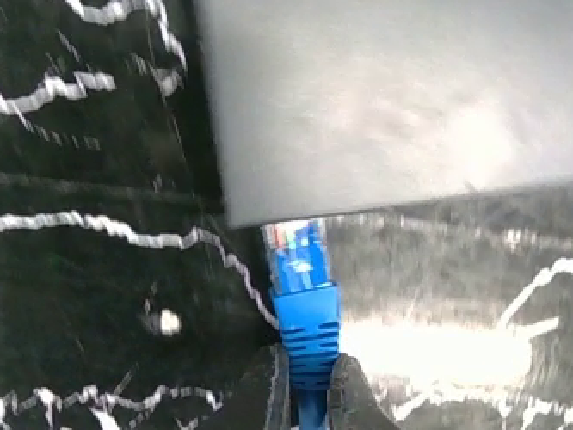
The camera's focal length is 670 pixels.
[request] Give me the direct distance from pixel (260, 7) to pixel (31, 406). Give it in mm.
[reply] The direct distance between pixel (260, 7) and pixel (31, 406) works out to 99 millimetres.
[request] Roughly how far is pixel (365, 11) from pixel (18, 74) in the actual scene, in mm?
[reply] Between pixel (365, 11) and pixel (18, 74), the distance is 70 millimetres.
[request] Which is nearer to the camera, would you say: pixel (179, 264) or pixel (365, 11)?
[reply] Looking at pixel (179, 264) and pixel (365, 11), the camera sits closer to pixel (365, 11).
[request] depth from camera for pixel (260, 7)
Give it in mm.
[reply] The z-distance from the camera to pixel (260, 7) is 121 millimetres.
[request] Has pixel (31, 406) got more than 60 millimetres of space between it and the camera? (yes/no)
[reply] yes
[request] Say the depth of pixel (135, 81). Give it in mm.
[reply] In this image, the depth of pixel (135, 81) is roughly 143 millimetres.
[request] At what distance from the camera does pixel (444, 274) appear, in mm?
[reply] Along the camera's viewing axis, pixel (444, 274) is 157 millimetres out.
